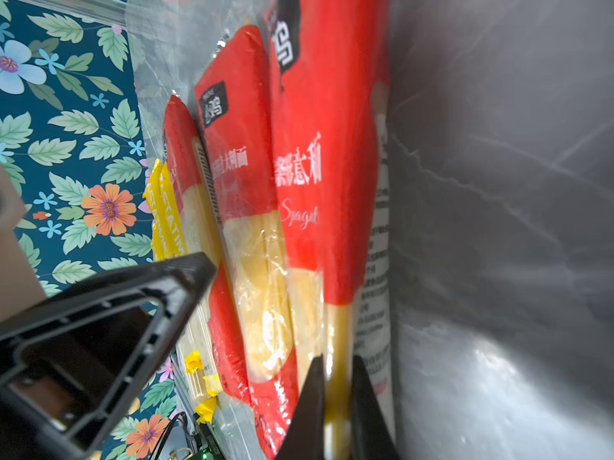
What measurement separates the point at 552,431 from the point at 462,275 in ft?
0.174

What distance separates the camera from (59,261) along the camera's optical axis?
0.577 meters

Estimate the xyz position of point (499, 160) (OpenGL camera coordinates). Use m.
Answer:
(0.063, 0.021, -0.077)

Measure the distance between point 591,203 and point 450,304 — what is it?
0.178 feet

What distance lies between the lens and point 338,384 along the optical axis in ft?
0.251

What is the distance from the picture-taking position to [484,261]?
0.282ft

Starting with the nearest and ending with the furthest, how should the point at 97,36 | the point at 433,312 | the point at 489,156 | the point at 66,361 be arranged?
1. the point at 489,156
2. the point at 433,312
3. the point at 66,361
4. the point at 97,36

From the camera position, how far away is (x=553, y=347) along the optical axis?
2.90 inches

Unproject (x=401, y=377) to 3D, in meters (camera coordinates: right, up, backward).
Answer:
(0.047, -0.068, -0.124)

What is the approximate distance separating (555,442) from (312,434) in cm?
8.4

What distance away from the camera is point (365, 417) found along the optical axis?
0.066 meters

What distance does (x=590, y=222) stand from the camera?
62mm

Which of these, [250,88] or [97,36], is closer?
[250,88]

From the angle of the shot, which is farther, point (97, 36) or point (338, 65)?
point (97, 36)

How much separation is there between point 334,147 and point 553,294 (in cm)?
7.9

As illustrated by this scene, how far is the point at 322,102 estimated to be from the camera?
0.072 meters

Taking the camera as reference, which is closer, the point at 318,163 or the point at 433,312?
the point at 318,163

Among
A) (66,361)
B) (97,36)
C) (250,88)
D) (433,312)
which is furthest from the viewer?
(97,36)

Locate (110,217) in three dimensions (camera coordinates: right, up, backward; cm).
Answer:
(-42.5, 2.8, -61.6)

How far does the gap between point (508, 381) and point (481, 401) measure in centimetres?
1.5

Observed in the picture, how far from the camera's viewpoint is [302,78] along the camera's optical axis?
0.078m

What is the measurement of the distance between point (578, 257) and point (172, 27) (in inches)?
16.59

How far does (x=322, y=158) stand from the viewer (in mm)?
74
